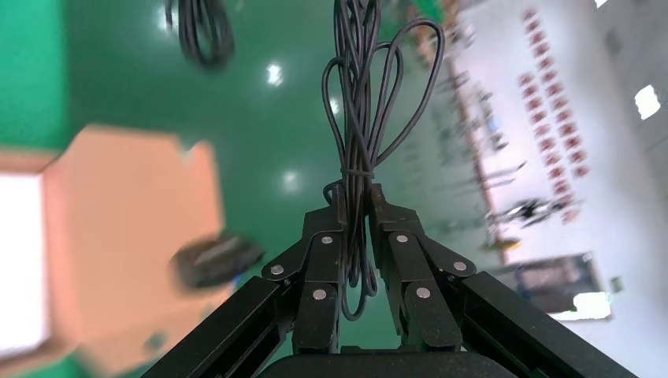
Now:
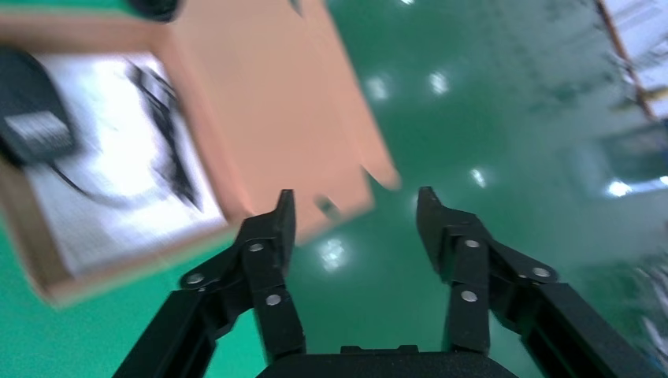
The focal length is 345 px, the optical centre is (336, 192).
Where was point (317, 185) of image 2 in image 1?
[159, 319]
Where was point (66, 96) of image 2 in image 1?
out of view
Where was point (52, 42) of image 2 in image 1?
out of view
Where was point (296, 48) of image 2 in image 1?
[178, 192]
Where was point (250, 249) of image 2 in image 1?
on the gripper
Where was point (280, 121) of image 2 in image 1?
[139, 257]
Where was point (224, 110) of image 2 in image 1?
[84, 244]
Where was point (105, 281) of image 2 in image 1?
out of view
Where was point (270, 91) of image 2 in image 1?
[138, 229]
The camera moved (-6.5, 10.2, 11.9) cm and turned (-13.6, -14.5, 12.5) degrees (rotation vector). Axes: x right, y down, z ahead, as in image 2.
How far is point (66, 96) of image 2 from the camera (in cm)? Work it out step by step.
Same point in image 1: out of view, so can't triangulate
Depth ≈ 33.2 cm
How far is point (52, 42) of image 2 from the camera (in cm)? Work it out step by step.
Same point in image 1: out of view, so can't triangulate
Depth ≈ 32.6 cm
